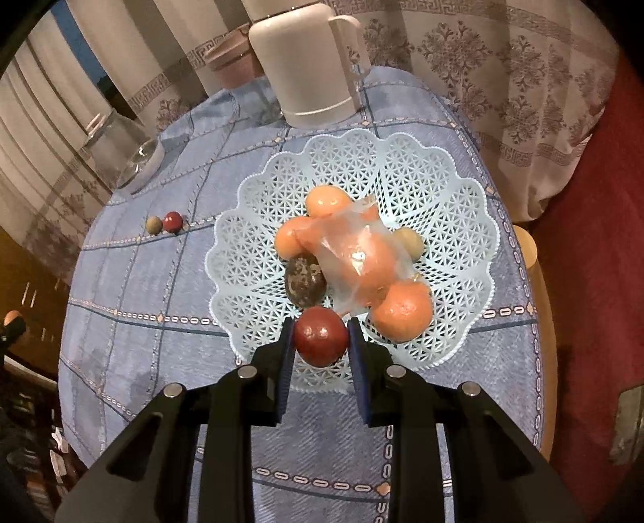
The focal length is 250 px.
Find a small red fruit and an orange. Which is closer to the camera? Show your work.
Small red fruit: at (320, 334), depth ≈ 10.7 cm
Orange: at (401, 318), depth ≈ 13.8 cm
Comparison: 10.7 < 13.8
Closer: small red fruit
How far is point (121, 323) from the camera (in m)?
0.265
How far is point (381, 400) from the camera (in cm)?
7.0
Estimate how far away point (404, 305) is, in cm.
13.8
